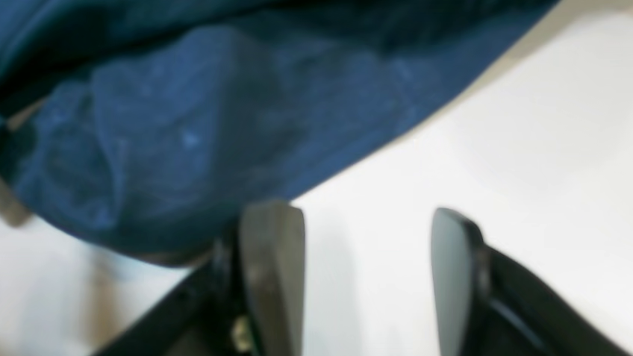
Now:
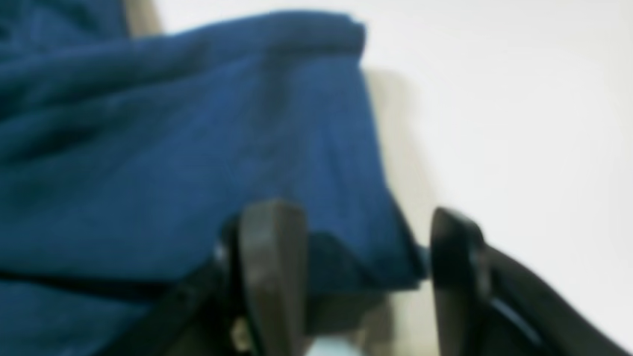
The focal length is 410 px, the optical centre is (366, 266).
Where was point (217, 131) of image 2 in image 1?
[109, 223]
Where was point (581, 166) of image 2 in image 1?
[407, 183]
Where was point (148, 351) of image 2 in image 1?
on the gripper
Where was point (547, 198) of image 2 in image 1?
[385, 214]
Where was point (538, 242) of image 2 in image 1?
[385, 252]
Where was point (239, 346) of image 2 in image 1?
on the gripper
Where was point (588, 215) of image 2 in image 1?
[420, 220]
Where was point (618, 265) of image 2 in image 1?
hidden
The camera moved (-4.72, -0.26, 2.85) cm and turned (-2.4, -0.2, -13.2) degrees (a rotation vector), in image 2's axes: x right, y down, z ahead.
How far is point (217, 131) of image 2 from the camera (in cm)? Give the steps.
Same point in image 1: (109, 223)
Lens distortion: small
Corrected for the turn = (109, 223) rotated by (2.4, 0.2, 13.2) degrees = (128, 148)
Parallax in x = 128 - 217 = -89 px
Pixels from centre = 128 - 366 = -238 px
Depth = (focal length * move right - pixels from centre * move ahead) / parallax = (410 * (-4.72) - (-238) * 2.85) / (-89) = (-1935.2 - (-678.3)) / (-89) = -1256.9 / (-89) = 14.1 cm
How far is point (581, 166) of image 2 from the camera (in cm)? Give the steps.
Same point in image 1: (407, 183)
Lens distortion: small
Corrected for the turn = (407, 183) rotated by (2.4, 0.2, 13.2) degrees = (429, 177)
Parallax in x = 429 - 581 = -152 px
Pixels from centre = 429 - 366 = 63 px
Depth = (focal length * move right - pixels from centre * move ahead) / parallax = (410 * (-4.72) - 63 * 2.85) / (-152) = (-1935.2 - 179.55) / (-152) = -2114.75 / (-152) = 13.9 cm
